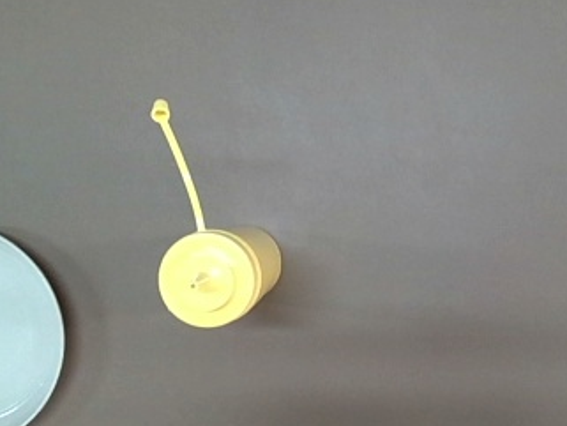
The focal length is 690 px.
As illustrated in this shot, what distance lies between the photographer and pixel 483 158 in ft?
1.892

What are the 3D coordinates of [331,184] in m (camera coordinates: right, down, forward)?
(0.042, -0.024, 0.593)

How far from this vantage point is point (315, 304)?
594mm

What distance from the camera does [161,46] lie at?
61.1 cm

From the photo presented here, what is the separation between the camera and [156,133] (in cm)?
61.2

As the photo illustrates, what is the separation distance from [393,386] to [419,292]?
0.086m

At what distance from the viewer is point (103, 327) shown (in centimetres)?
61.8

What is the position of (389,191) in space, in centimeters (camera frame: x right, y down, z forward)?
(9.2, -1.8, 58.7)

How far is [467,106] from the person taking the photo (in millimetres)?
579

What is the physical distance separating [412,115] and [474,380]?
23.6cm

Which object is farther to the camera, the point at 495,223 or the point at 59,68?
the point at 59,68

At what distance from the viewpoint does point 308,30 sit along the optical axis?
23.45 inches

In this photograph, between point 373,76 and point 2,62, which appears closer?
point 373,76

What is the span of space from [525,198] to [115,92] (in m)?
0.364

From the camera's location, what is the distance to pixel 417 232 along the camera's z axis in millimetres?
583

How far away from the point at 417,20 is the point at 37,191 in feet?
1.182

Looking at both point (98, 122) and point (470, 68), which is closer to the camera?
point (470, 68)

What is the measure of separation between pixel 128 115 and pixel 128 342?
0.197m

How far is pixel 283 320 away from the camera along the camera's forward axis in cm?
59.8

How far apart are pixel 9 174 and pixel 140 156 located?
11.7 centimetres

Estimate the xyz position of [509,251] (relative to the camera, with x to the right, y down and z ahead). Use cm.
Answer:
(19.5, 3.3, 57.3)
